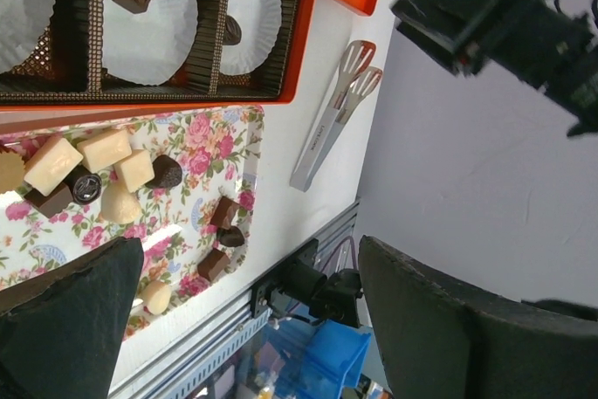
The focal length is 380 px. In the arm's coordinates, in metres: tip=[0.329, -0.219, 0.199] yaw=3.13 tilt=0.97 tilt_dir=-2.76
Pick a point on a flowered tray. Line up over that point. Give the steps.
Flowered tray: at (20, 244)
Spot straight below the gripper: (33, 137)
Error right in the picture ≈ -0.027 m
Error up in the picture ≈ -0.073 m
Picture right, in the arm's axes = (cos(yaw), sin(yaw)) = (cos(3.13), sin(3.13)) = (-1.000, 0.012)
Picture up, in the arm's axes = (-sin(yaw), cos(yaw)) = (-0.012, -1.000)
Move = error right · picture right + error up · picture up = -0.027 · (-1.000, 0.012) + (-0.073) · (-0.012, -1.000) = (0.028, 0.073) m
Goal = tip + move = (0.329, -0.219) + (0.028, 0.073) = (0.357, -0.146) m
Length of the move = √(0.028² + 0.073²) = 0.078 m
Lined up before moving (within 0.02 m)? 0.078 ≥ 0.02, so no
